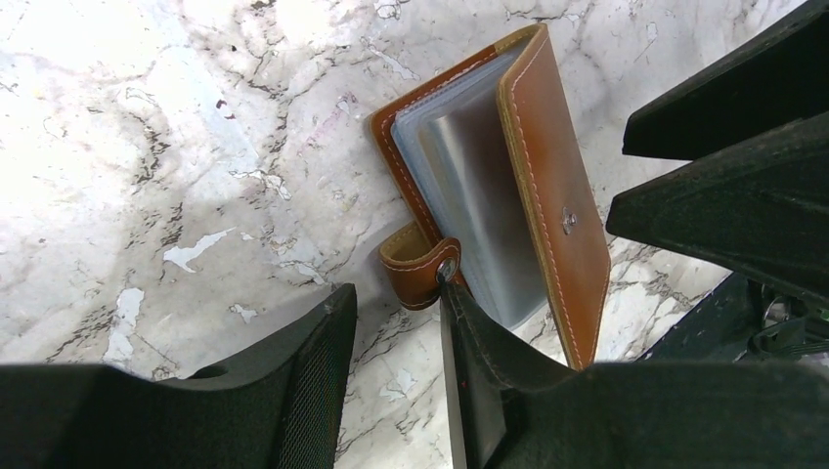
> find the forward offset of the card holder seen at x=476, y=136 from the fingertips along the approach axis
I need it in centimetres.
3.4 cm.
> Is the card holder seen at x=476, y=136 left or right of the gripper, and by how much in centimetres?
It comes to 2.7 cm to the right.
